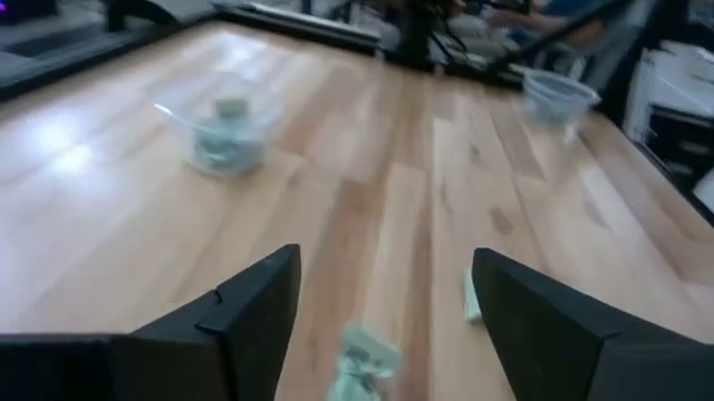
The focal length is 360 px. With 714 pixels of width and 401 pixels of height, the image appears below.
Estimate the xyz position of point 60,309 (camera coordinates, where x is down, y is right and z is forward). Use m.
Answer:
(0.057, -0.162, 0.194)

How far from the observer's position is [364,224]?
295 millimetres

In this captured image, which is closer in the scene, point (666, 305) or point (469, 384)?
point (469, 384)

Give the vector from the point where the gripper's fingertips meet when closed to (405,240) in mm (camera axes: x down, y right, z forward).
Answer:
(10, 27, 180)

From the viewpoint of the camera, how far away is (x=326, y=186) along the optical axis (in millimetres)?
326

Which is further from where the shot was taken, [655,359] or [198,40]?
[198,40]

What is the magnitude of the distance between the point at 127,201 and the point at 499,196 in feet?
1.077

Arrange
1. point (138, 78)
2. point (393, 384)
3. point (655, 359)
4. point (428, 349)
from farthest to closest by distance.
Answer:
point (138, 78) > point (428, 349) > point (393, 384) > point (655, 359)

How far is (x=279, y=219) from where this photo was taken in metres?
0.280

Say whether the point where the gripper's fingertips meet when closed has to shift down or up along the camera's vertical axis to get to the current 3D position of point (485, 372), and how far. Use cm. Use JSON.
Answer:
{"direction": "down", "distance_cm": 8.0}

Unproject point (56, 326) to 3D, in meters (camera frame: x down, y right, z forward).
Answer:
(0.064, -0.158, 0.186)

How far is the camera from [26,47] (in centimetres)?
235.2

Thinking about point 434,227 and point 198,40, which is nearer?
point 434,227

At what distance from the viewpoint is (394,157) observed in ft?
1.272

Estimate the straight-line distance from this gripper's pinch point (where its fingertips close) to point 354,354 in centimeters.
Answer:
11.8

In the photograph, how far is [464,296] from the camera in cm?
25.4

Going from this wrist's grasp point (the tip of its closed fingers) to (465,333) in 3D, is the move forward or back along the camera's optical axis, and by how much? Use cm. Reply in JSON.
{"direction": "forward", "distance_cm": 12.0}

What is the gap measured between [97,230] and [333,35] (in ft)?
1.799

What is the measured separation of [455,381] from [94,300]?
0.209 m

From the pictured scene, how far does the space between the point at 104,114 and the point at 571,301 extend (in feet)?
1.376

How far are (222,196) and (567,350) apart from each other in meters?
0.270

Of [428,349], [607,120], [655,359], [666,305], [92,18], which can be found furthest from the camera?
[92,18]

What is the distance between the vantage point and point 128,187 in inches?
10.90

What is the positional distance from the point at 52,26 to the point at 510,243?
367.2 centimetres

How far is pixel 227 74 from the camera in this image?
47.9cm

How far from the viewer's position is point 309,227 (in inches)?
11.02

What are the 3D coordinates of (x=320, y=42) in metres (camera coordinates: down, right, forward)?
(-0.297, -0.072, 0.662)
